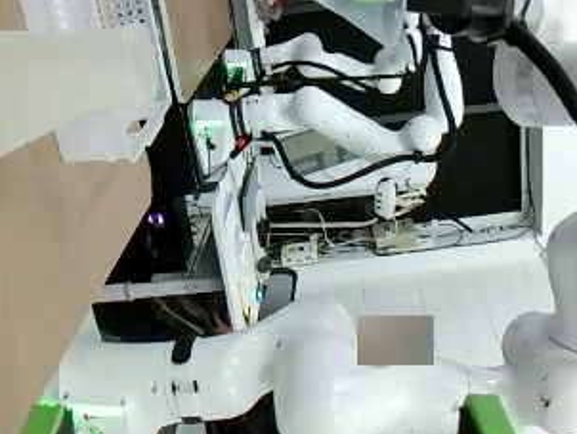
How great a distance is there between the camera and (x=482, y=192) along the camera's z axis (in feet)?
15.93

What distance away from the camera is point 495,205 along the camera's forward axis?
491.6cm

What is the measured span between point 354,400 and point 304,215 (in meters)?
4.23

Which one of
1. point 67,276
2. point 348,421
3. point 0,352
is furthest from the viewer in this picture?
point 348,421

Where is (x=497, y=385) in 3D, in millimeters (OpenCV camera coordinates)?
(264, 211, 826)

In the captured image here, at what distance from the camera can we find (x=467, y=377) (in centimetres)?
84.3

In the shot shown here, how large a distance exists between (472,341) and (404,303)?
0.60 meters

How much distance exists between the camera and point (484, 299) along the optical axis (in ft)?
14.10

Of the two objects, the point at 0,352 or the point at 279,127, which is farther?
the point at 279,127

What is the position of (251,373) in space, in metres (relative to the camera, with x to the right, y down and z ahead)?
(-0.047, 0.199, 0.861)

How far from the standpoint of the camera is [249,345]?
0.88 metres

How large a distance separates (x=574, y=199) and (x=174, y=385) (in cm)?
442.7

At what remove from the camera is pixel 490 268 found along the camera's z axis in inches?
181.46

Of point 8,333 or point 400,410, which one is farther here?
point 400,410

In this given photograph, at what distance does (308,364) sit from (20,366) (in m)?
0.38

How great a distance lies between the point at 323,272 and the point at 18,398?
441.9 cm

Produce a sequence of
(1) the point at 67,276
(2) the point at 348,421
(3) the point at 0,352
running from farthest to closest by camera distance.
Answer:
(2) the point at 348,421, (1) the point at 67,276, (3) the point at 0,352

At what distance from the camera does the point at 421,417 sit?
825 mm

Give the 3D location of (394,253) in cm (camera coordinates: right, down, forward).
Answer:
(76.4, 26.0, 493.7)

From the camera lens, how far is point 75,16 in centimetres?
59.8

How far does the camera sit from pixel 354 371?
0.81 metres

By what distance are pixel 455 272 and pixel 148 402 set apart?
4.01 m

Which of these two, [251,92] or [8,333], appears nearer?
[8,333]
